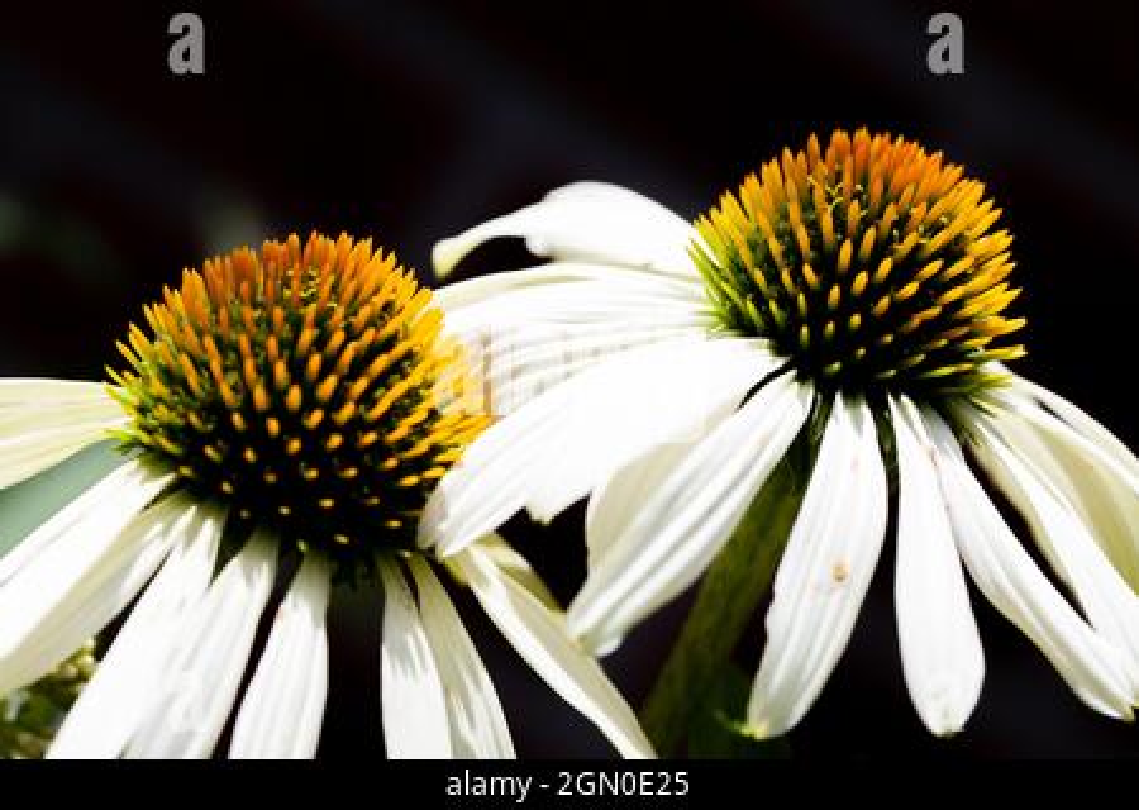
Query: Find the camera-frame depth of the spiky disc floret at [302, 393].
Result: 0.200 meters
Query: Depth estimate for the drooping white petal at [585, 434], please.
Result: 0.191 meters
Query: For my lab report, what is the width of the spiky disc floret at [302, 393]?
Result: 0.033 meters
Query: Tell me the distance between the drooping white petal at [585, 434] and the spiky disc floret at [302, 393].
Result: 0.028 meters
